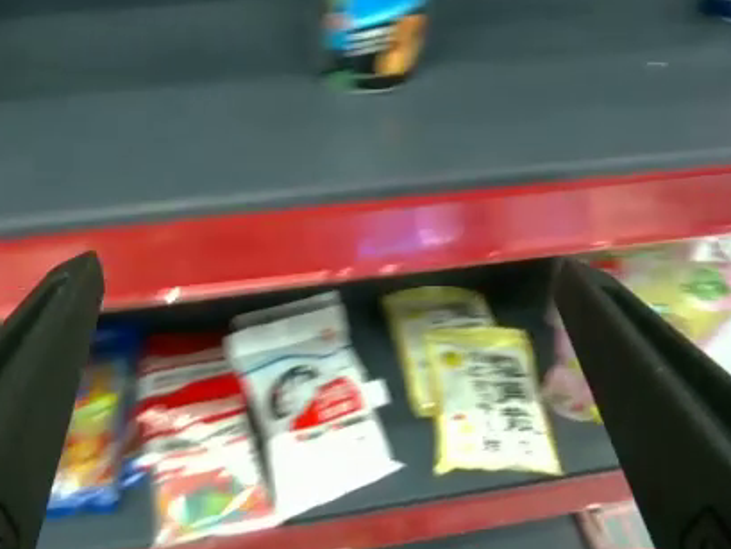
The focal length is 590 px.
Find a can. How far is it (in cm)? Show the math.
Location: (374, 0)
Endpoints: (324, 31), (424, 31)
Apparent size = 424 - 324 = 100 px
Actual size ~ 6.1 cm
Distance from the camera = focal length * actual size / apparent size = 590 * 6.1 / 100 = 36.0 cm
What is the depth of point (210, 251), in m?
0.30
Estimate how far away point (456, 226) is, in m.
0.31
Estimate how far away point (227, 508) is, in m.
0.60
